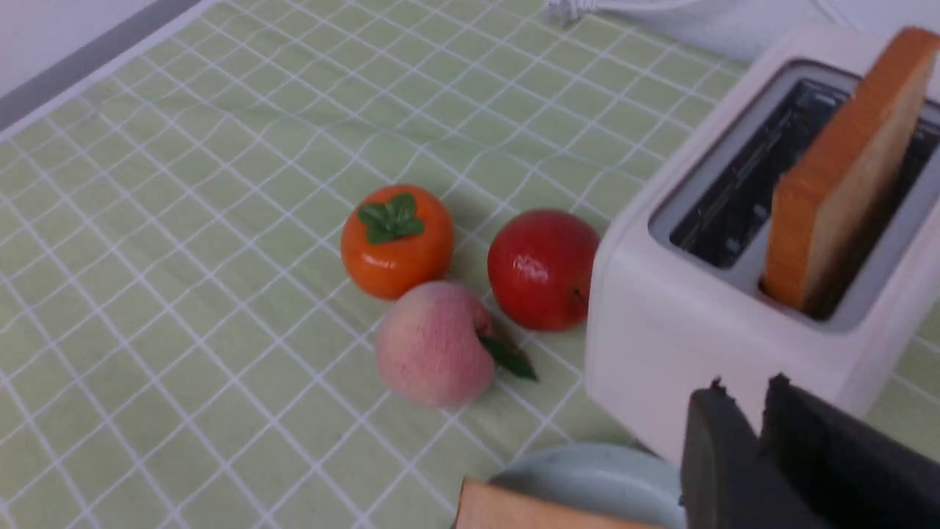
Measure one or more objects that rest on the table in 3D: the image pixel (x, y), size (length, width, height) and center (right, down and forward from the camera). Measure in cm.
pink peach: [429, 352]; [7.5, 6.2, 7.5]; [-1.6, 6.2, 43.0] cm

